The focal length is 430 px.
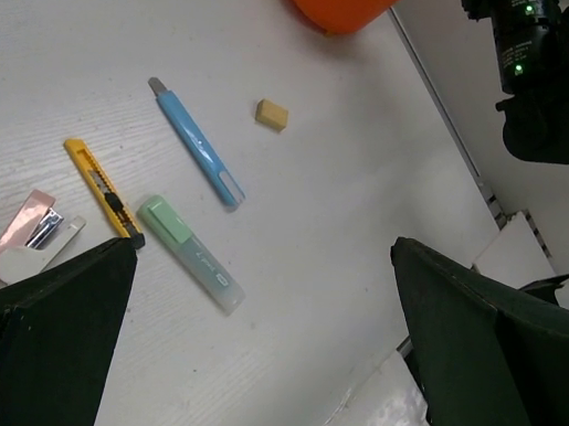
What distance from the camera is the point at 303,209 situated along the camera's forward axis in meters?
0.457

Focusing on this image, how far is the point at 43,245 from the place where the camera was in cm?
29.0

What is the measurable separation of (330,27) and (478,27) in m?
0.274

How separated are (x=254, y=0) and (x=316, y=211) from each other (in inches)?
10.26

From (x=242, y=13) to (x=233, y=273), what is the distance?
11.66 inches

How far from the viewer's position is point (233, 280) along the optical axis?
14.84 inches

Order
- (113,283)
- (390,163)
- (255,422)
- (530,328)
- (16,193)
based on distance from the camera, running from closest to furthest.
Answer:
(530,328) → (113,283) → (16,193) → (255,422) → (390,163)

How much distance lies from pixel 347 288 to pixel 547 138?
243 mm

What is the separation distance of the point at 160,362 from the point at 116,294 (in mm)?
223

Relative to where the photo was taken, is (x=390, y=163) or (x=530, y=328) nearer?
(x=530, y=328)

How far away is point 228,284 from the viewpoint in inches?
14.61

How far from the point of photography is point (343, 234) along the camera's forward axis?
1.573 feet

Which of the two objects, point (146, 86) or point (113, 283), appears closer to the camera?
point (113, 283)

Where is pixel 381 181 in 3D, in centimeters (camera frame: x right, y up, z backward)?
(12.2, 4.0, -54.1)

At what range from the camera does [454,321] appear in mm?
100

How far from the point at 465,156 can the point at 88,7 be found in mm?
581

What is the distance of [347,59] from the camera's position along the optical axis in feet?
1.873

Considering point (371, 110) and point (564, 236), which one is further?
point (564, 236)

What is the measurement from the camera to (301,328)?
41.5 centimetres

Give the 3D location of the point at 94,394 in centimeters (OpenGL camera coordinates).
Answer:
(-5.3, -5.0, -12.0)

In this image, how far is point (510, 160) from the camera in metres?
0.700

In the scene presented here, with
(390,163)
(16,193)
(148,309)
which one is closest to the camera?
(16,193)

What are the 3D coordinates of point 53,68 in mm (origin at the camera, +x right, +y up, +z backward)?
(-189, 118, -346)
